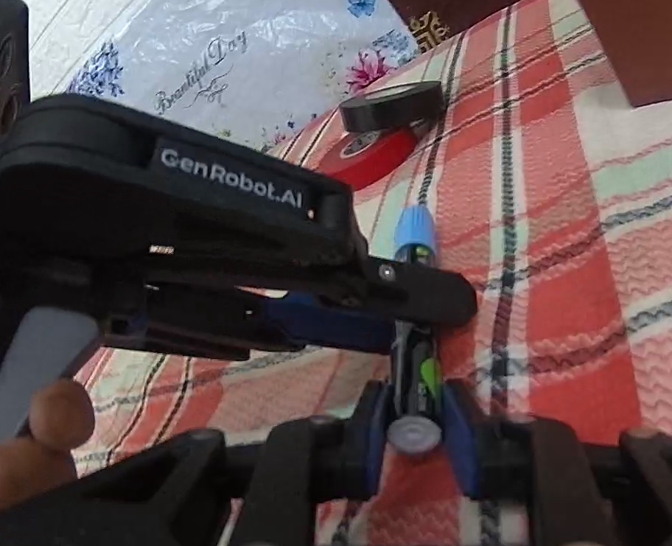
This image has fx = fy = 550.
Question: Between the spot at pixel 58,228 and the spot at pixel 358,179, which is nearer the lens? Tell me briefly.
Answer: the spot at pixel 58,228

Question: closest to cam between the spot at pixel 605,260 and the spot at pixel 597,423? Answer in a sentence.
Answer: The spot at pixel 597,423 is in front.

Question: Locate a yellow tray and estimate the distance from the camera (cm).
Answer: This image doesn't seem to have a yellow tray in it.

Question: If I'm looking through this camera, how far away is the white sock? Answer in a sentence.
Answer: I can't see the white sock here.

